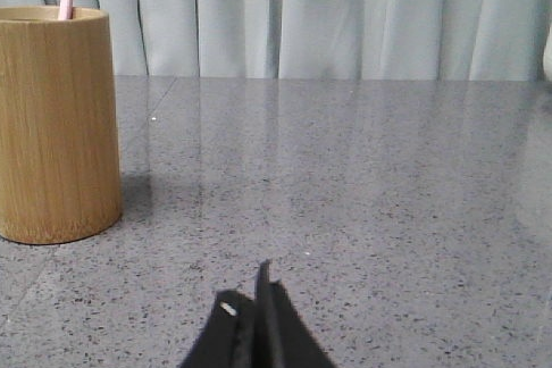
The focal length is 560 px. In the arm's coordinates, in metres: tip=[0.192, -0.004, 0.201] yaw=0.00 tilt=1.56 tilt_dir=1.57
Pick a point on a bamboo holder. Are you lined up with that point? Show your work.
Bamboo holder: pixel (39, 68)
Where the gripper would land if lowered straight down: below the image
Error right in the image ~ -0.112 m
Error up in the image ~ 0.200 m
Image right, in the arm's axes = (cos(yaw), sin(yaw)) = (cos(0.00), sin(0.00)) = (1.000, 0.000)
Image up, in the arm's axes = (-sin(yaw), cos(yaw)) = (0.000, 1.000)
Move = error right * image right + error up * image up = -0.112 * (1.000, 0.000) + 0.200 * (0.000, 1.000) = (-0.112, 0.200) m
New position = tip + move = (0.192, -0.004) + (-0.112, 0.200) = (0.080, 0.196) m
Distance to move = sqrt((-0.112)**2 + 0.200**2) = 0.229 m
Lined up (within 0.02 m)? 0.229 >= 0.02, so no
